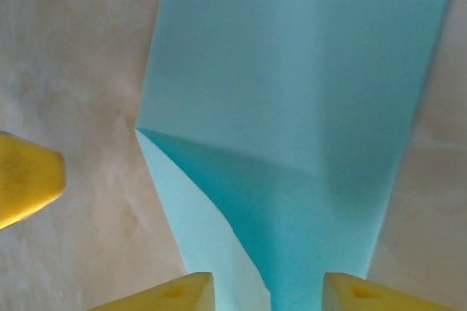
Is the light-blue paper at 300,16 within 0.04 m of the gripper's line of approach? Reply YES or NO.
NO

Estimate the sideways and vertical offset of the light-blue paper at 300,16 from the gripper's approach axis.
right 0.01 m and up 0.06 m

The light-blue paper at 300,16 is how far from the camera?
about 0.11 m

